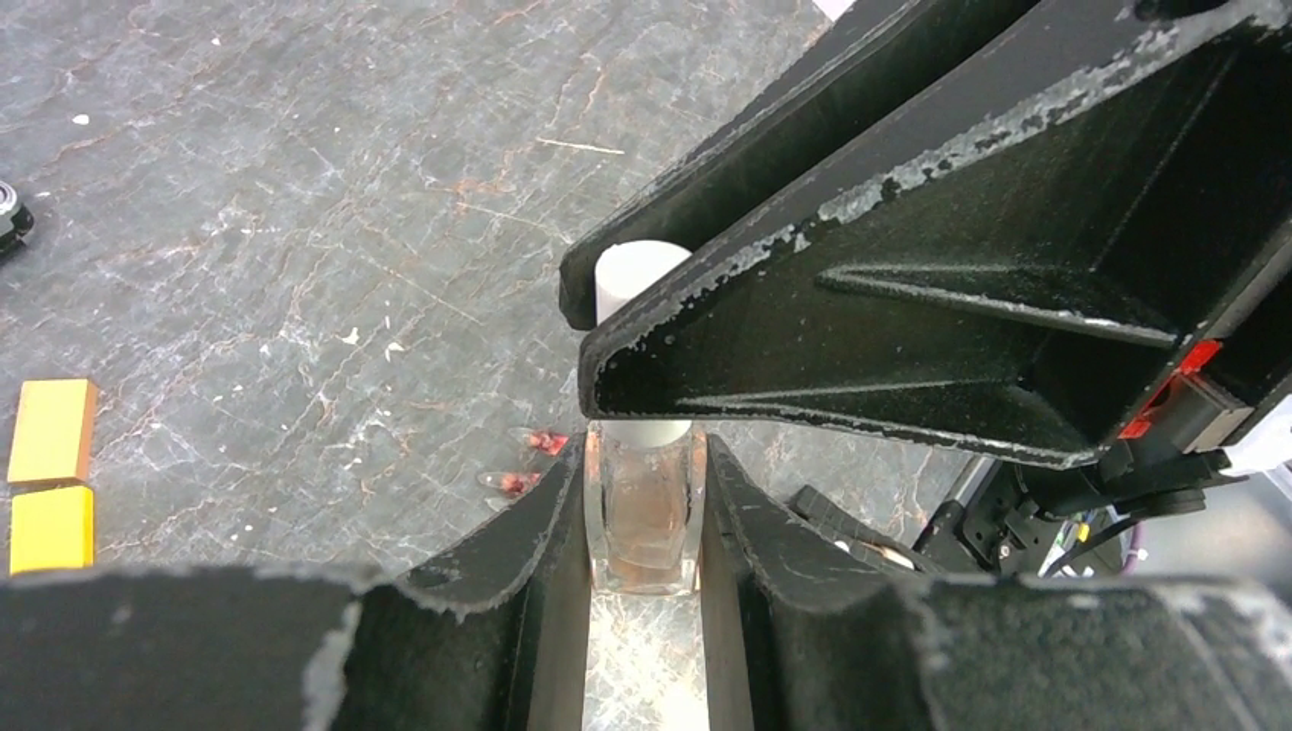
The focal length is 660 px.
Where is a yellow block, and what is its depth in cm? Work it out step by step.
Location: (55, 404)
Endpoints: (47, 482), (58, 380)
Size in pixels = √((58 − 47)² + (482 − 380)²) = 103 px
Physical size ≈ 5.0 cm
Depth = focal length × physical size ÷ size in pixels = 660 × 5.0 ÷ 103 = 32.0 cm
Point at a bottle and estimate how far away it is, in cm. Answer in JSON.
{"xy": [643, 456], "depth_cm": 11.1}
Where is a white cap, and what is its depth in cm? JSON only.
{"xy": [634, 262], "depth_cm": 9.5}
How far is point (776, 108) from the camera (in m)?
0.094
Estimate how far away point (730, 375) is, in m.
0.093
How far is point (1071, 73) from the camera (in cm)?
6.8
